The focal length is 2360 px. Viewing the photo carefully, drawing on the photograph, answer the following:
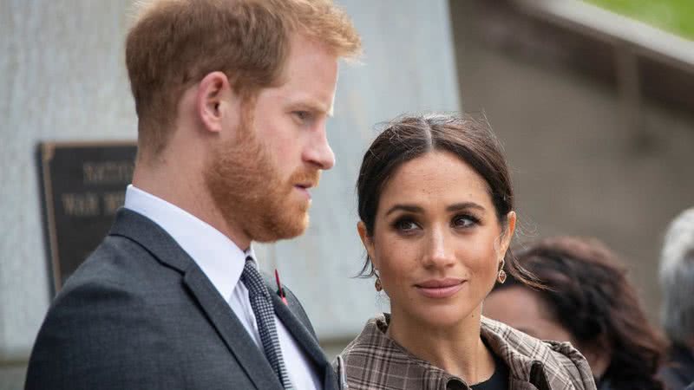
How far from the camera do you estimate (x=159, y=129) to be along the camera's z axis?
17.2 ft

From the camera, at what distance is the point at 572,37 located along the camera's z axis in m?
15.5

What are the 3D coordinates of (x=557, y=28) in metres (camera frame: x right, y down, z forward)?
(1.38, -1.09, 15.43)

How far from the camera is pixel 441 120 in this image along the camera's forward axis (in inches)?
265

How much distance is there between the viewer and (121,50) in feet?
29.9

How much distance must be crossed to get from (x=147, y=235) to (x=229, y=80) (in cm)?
39

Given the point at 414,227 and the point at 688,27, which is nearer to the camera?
the point at 414,227

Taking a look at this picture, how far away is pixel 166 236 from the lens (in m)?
5.13

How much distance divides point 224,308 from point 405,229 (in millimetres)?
1235

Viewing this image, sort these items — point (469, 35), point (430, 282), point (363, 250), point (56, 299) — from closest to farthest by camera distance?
point (56, 299) < point (430, 282) < point (363, 250) < point (469, 35)

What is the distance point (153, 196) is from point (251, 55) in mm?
379

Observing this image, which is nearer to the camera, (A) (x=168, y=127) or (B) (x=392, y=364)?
(A) (x=168, y=127)

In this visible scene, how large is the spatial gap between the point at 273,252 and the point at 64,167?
1158 mm

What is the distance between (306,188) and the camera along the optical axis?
209 inches

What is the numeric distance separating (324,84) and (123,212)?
56 cm

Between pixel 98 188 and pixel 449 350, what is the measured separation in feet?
8.95

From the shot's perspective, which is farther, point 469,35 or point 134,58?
point 469,35

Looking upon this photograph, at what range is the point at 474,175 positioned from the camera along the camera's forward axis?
636 cm

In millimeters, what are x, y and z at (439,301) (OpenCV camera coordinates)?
(239, 275, 6105)

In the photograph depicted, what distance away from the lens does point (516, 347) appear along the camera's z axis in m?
6.66

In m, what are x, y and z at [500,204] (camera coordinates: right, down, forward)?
(0.42, 0.02, 6.46)

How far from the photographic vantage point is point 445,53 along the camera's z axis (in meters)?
10.3

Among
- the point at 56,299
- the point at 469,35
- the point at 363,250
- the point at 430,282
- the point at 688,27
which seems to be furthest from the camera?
the point at 688,27
